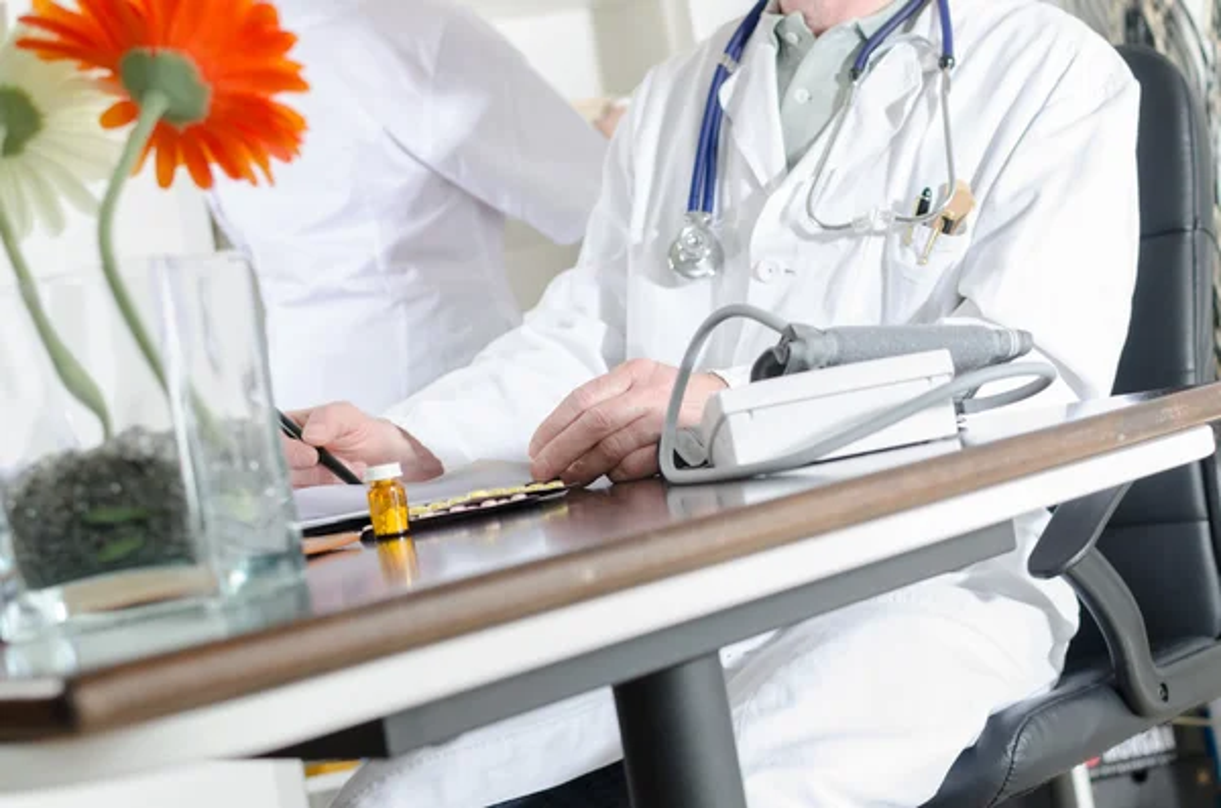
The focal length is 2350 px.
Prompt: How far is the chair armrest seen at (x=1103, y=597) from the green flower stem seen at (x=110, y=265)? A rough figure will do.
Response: about 3 feet

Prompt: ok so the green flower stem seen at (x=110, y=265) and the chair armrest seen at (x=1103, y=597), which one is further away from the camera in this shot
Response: the chair armrest

